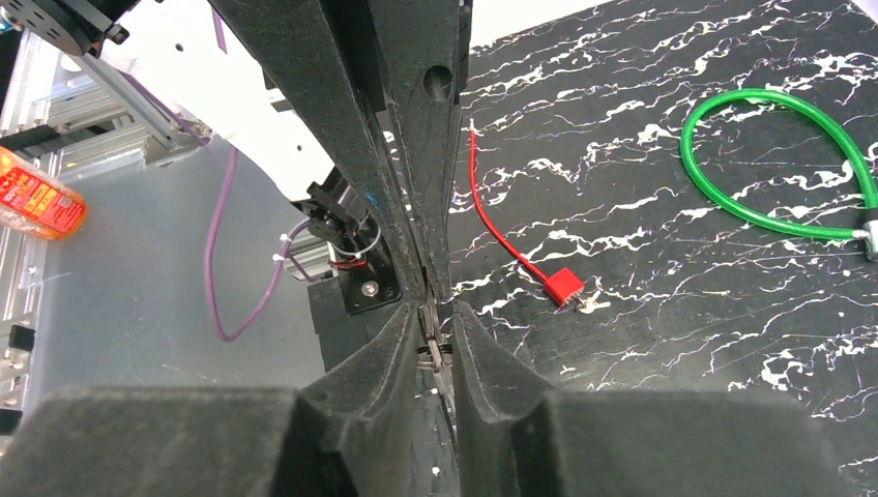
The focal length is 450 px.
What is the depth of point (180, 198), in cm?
65.7
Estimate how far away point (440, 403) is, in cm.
47.6
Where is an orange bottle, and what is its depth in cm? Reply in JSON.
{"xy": [44, 209], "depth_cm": 60.6}
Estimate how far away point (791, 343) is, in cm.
44.7
